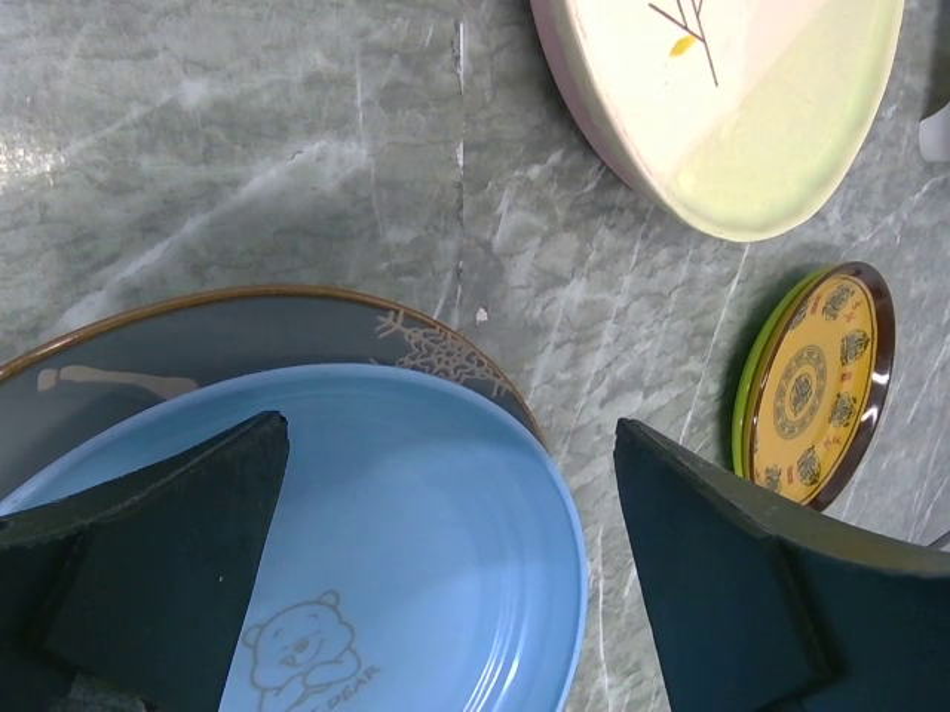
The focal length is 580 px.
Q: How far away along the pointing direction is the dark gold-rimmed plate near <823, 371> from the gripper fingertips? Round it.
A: 13 cm
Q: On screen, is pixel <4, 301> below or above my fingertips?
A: above
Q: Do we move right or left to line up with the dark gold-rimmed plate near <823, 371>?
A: right
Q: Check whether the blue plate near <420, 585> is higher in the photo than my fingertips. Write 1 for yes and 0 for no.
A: 0
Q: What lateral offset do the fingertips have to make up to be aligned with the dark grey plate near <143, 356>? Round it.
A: left: 7 cm
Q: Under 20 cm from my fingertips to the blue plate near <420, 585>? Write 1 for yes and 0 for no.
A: 1
